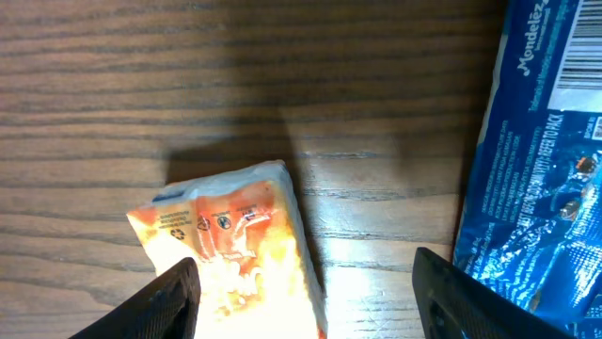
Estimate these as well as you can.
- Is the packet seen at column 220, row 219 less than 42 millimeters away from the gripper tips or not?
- Yes.
